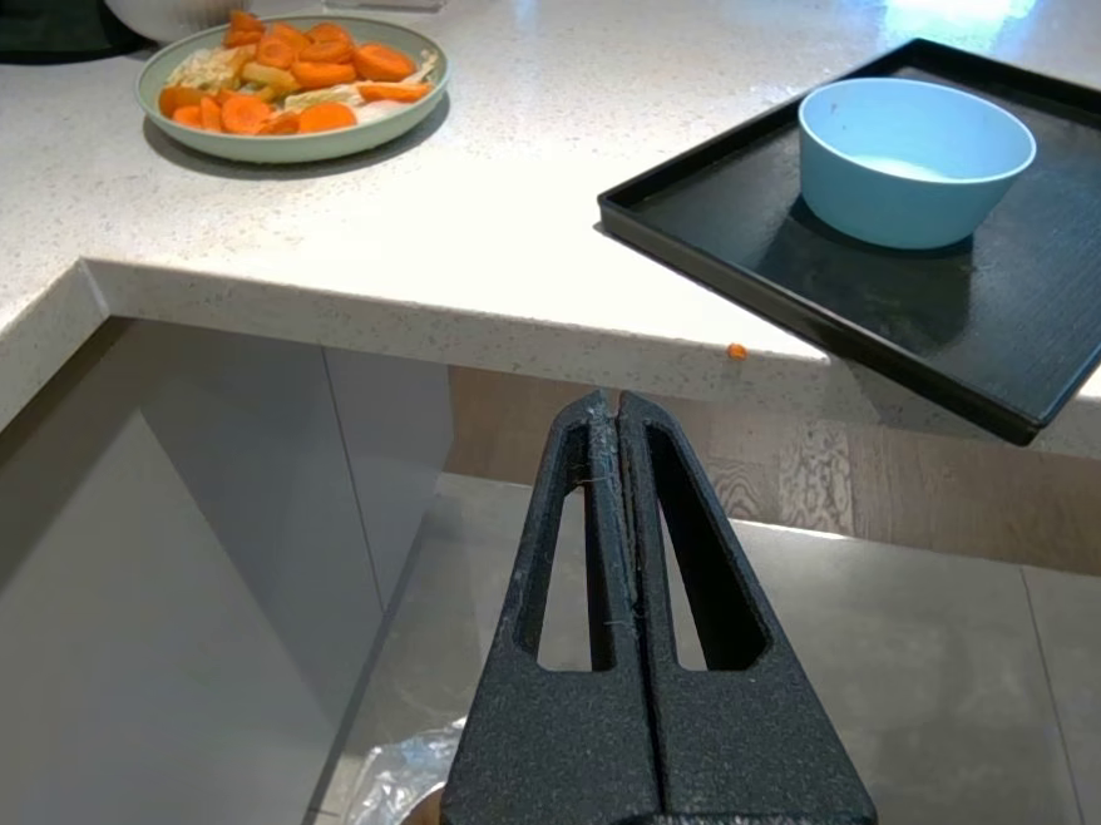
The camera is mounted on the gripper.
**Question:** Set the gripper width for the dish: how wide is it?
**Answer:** 11.3cm.

